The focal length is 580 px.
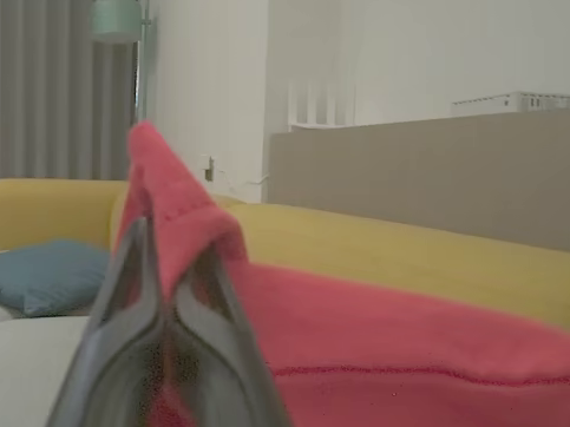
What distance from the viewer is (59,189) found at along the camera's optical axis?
8.821 ft

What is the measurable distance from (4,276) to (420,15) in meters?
1.401

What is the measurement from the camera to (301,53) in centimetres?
198.1

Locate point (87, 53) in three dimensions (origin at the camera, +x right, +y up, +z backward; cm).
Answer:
(-126.3, 104.0, -353.8)

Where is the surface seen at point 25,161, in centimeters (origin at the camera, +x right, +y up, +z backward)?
(-162.7, 32.9, -340.4)

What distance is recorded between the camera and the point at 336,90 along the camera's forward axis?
6.664 ft

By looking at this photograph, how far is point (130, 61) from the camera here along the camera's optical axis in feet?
12.032

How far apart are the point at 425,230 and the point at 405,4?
99.5cm

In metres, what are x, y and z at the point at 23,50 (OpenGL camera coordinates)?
(-1.627, 1.030, -3.344)

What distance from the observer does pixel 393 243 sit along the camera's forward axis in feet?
3.148

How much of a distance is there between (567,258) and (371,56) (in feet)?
4.134

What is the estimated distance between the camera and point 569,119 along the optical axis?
0.980 m

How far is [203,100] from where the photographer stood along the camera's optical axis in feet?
8.178

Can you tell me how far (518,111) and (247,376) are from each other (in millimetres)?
1080

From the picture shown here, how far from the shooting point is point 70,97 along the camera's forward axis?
3503mm

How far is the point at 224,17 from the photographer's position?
7.517ft
